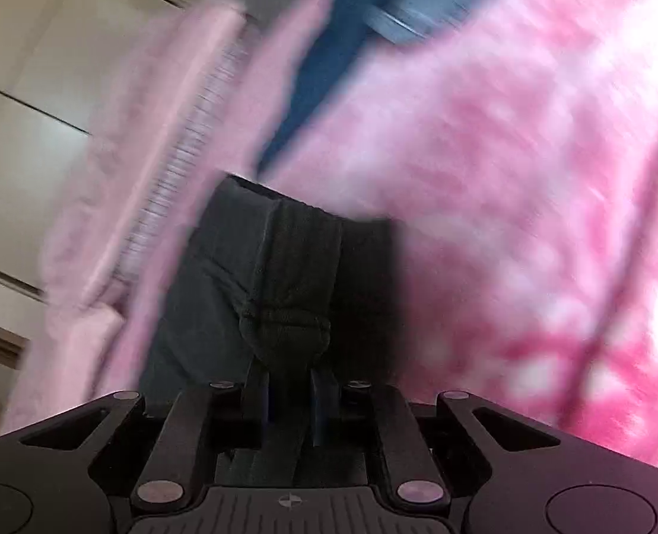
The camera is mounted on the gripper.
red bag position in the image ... no red bag in view
sensor-to-dark blue garment @ (327, 61) distance ... 38 centimeters
